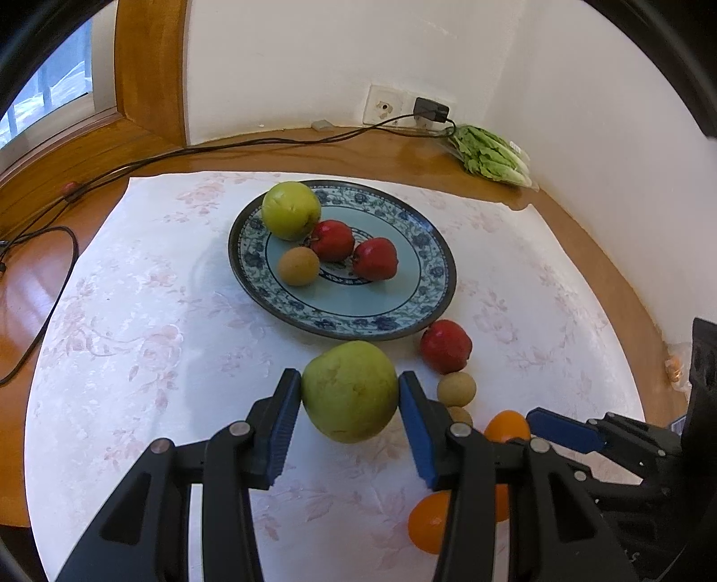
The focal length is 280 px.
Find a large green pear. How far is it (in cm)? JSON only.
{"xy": [351, 391], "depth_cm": 10.2}
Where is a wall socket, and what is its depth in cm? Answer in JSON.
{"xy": [383, 104], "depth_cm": 43.7}
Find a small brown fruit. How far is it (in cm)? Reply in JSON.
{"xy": [297, 266], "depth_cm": 17.1}
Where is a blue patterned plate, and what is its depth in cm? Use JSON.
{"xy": [429, 286], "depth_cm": 20.5}
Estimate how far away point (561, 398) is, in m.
0.176
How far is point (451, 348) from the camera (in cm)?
15.5
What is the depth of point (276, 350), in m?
0.158
